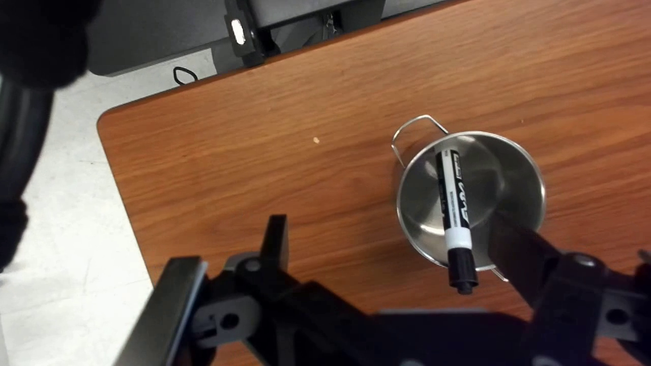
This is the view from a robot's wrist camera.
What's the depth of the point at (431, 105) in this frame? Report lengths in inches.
12.2
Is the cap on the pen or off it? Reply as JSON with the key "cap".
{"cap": "on"}
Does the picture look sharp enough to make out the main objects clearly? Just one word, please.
Yes
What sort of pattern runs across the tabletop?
The tabletop has a streaky brown wood-grain pattern.
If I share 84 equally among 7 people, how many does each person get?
Each person gets 12, because 84 divided by 7 is 12.
